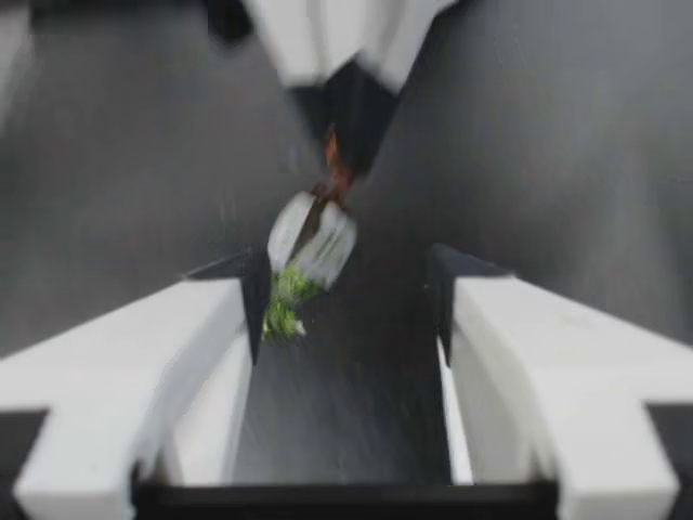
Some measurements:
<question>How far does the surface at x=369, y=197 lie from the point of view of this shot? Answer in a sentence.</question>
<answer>In this image, the depth of the surface at x=369, y=197 is roughly 448 millimeters.</answer>
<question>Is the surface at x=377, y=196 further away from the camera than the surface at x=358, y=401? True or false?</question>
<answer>True.</answer>
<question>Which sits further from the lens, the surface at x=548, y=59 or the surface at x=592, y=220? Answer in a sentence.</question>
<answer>Between the surface at x=592, y=220 and the surface at x=548, y=59, the more distant from the lens is the surface at x=548, y=59.</answer>
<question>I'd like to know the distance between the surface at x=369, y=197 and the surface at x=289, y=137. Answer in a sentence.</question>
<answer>A straight line from the surface at x=369, y=197 to the surface at x=289, y=137 would be 83 millimeters long.</answer>
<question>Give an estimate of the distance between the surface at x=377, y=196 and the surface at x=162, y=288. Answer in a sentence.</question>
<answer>Taking depth into account, the surface at x=377, y=196 and the surface at x=162, y=288 are 148 millimeters apart.</answer>
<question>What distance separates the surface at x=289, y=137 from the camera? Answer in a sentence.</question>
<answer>Seen from the camera, the surface at x=289, y=137 lies at a depth of 487 millimeters.</answer>
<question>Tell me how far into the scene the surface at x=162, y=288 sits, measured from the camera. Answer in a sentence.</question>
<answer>The camera sees the surface at x=162, y=288 at a depth of 434 millimeters.</answer>
